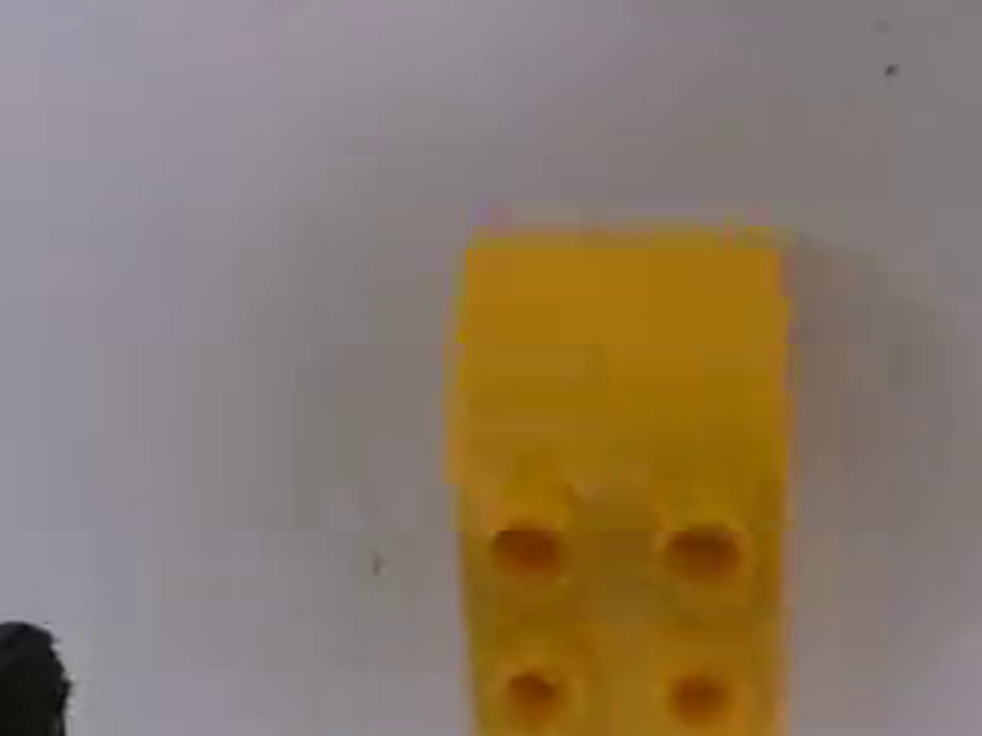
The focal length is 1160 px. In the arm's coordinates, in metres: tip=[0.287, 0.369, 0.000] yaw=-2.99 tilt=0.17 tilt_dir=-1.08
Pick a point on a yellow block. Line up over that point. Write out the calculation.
Yellow block: pixel (622, 497)
Spot straight below the gripper: (623, 631)
Offset right in the image ~ 0.000 m
Offset up in the image ~ 0.014 m
Image right, in the arm's axes = (cos(yaw), sin(yaw)) = (cos(-2.99), sin(-2.99)) = (-0.989, -0.151)
Image up, in the arm's axes = (-sin(yaw), cos(yaw)) = (0.151, -0.989)
Move = offset right * image right + offset up * image up = 0.000 * (-0.989, -0.151) + 0.014 * (0.151, -0.989) = (0.002, -0.014) m
Target = tip + move = (0.287, 0.369) + (0.002, -0.014) = (0.289, 0.355) m
Length of the move = sqrt(0.002**2 + (-0.014)**2) = 0.014 m
Lined up already (within 0.02 m)? 0.014 < 0.02, so yes
